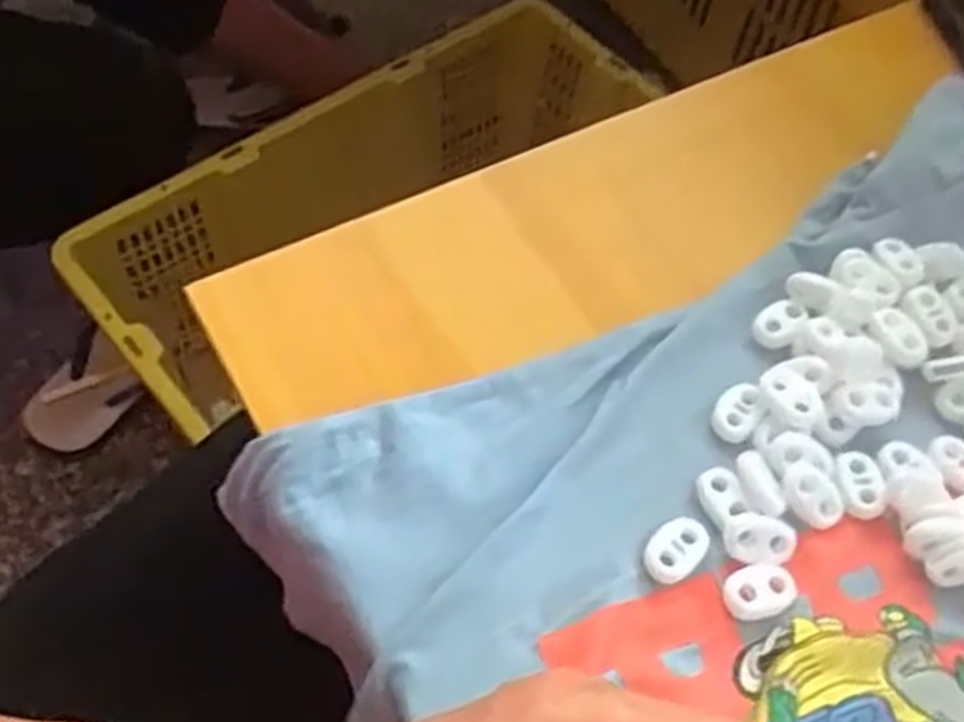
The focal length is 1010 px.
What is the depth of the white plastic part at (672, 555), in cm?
31.0
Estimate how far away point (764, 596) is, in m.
0.30
